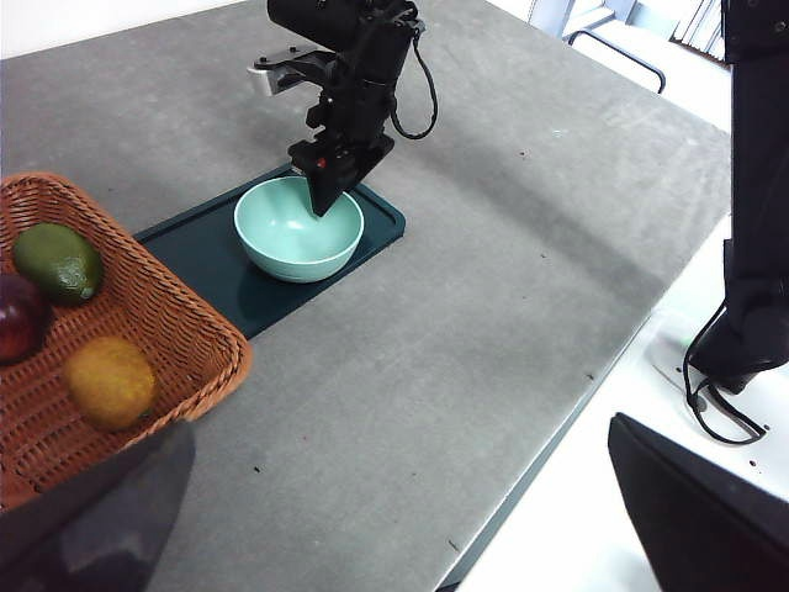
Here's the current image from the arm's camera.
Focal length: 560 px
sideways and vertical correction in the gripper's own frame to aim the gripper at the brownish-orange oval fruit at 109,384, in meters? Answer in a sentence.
The in-plane displacement from the gripper axis to the brownish-orange oval fruit at 109,384 amounts to 0.207 meters left and 0.124 meters down.
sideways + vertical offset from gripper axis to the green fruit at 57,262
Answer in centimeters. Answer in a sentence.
The sideways and vertical offset from the gripper's axis to the green fruit at 57,262 is 27.5 centimeters left and 5.9 centimeters down.
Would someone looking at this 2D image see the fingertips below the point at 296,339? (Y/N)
Y.
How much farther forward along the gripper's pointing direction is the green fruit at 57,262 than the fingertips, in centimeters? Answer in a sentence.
For the fingertips to be even with the green fruit at 57,262, the arm must advance 32.1 centimeters.
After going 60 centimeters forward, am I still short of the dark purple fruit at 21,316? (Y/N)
N
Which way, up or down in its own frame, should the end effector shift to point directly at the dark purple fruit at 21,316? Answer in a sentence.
For pointing at the dark purple fruit at 21,316, the required vertical shift in the gripper's frame is down.
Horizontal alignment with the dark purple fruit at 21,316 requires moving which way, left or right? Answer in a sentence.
For alignment with the dark purple fruit at 21,316, the direction of travel is left.
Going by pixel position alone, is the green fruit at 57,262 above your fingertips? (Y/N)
Y.
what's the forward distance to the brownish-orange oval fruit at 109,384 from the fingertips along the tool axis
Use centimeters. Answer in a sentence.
Counting only the direction the gripper points, the brownish-orange oval fruit at 109,384 is ahead of the jaw tips by 24.2 centimeters.
